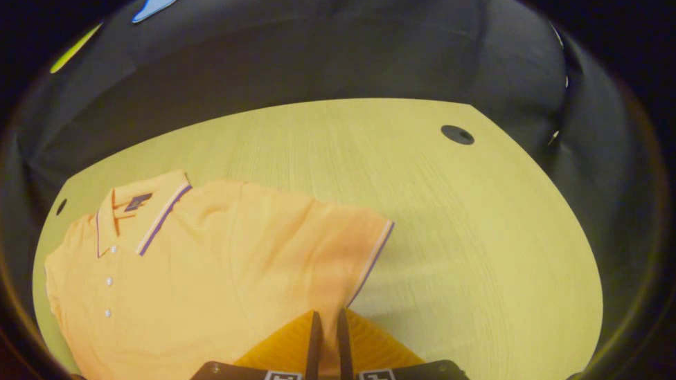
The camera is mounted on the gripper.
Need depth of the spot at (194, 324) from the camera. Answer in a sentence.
Looking through the camera, the spot at (194, 324) is about 4.4 in away.

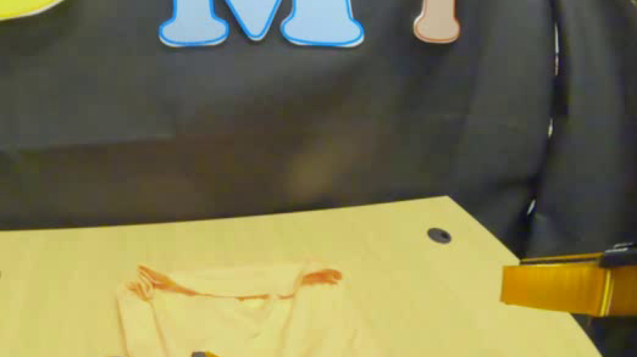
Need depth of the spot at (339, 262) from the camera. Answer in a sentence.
Looking through the camera, the spot at (339, 262) is about 28.6 in away.

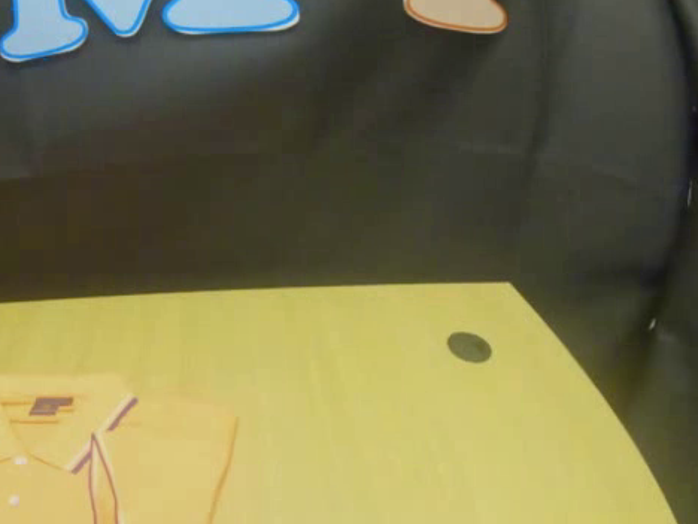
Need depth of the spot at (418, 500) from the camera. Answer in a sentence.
Looking through the camera, the spot at (418, 500) is about 13.4 in away.

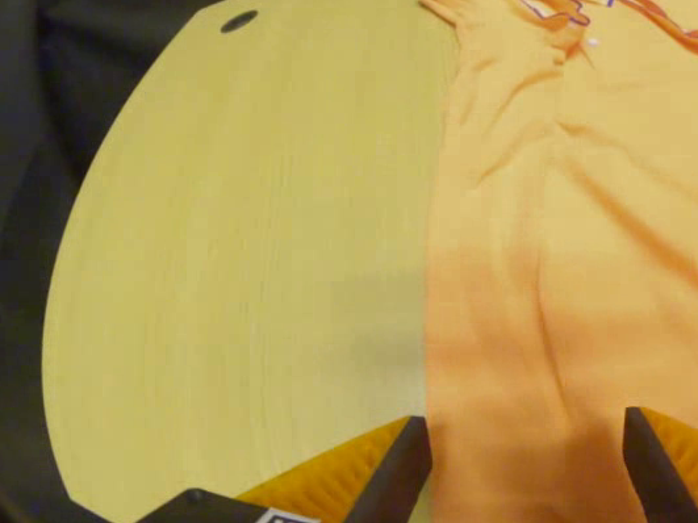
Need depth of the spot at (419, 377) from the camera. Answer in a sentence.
Looking through the camera, the spot at (419, 377) is about 7.2 in away.

